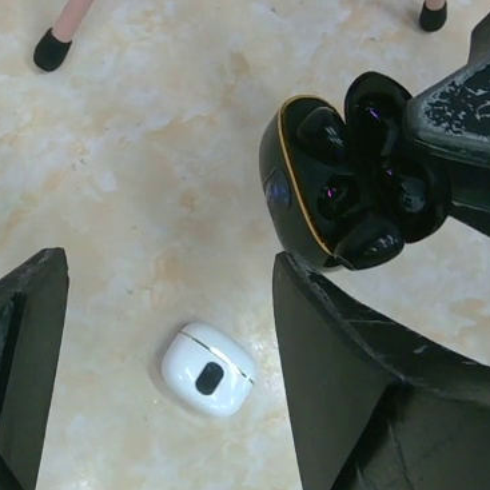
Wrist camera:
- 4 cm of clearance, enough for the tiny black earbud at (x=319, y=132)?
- yes
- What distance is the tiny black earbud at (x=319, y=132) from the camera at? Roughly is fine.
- approx. 0.17 m
